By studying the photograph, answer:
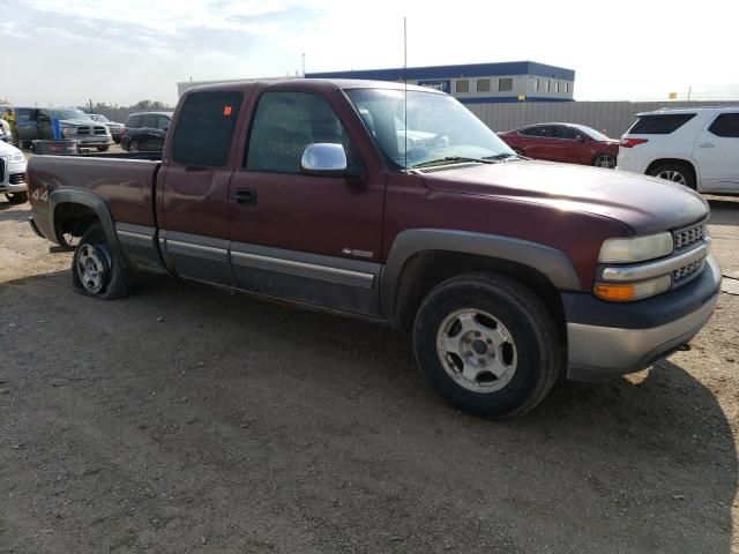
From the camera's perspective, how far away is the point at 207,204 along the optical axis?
14.3 ft

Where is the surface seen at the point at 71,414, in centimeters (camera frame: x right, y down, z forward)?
(-174, 81, 352)

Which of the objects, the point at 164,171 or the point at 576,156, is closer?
the point at 164,171

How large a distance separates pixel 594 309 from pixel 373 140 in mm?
1615

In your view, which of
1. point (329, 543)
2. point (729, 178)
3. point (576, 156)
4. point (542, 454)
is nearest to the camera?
point (329, 543)

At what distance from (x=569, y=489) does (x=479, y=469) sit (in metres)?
0.42

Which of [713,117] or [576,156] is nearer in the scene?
[713,117]

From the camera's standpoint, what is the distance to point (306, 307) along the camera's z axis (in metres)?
4.06

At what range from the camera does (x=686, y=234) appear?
10.6 ft

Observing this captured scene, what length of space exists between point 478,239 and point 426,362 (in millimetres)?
814

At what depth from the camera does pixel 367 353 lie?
4.38 metres

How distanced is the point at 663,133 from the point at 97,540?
11.0 meters

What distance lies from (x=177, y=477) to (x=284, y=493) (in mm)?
550

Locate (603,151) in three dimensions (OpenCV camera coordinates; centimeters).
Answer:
(569, -305, 1466)

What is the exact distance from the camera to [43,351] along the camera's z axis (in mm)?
4449

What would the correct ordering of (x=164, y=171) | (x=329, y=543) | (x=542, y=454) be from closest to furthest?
1. (x=329, y=543)
2. (x=542, y=454)
3. (x=164, y=171)

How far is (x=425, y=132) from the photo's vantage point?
3979 millimetres

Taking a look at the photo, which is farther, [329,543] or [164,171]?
[164,171]

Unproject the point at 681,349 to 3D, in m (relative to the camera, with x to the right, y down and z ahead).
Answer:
(1.72, 0.40, 3.32)

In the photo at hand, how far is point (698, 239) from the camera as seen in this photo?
11.2 feet

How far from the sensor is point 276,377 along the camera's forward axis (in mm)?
3996

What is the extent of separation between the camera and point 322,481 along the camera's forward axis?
9.42 feet

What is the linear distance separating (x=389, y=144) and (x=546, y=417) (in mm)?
1844
